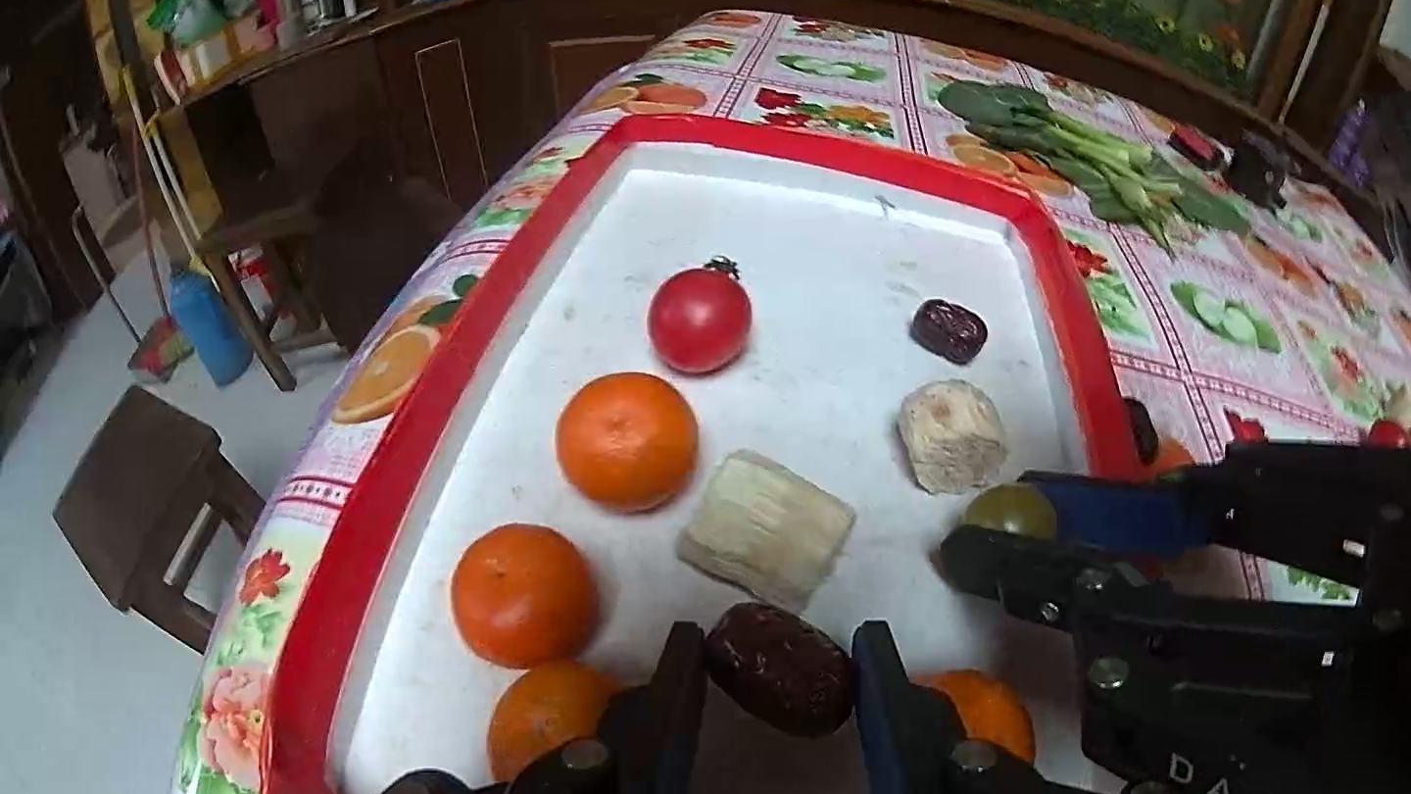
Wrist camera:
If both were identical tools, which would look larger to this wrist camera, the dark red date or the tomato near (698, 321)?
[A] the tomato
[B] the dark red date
B
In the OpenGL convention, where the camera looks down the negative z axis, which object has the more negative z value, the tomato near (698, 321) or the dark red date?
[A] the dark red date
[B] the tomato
B
